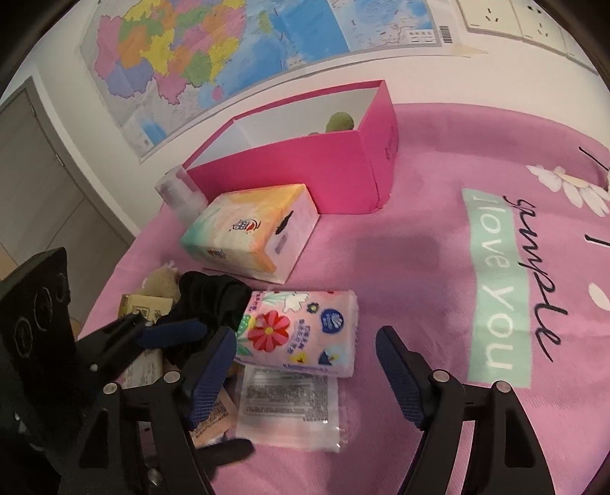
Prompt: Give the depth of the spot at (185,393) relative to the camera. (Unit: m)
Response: Estimated at 0.064 m.

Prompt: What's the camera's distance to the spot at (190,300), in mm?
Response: Depth: 189 mm.

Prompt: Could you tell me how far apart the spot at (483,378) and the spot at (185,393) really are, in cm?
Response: 15.5 cm or so.

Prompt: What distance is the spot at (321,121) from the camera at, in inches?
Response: 12.5 in or so.

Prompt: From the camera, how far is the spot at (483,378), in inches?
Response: About 4.0 in from the camera.

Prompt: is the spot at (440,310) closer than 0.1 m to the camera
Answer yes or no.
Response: No.

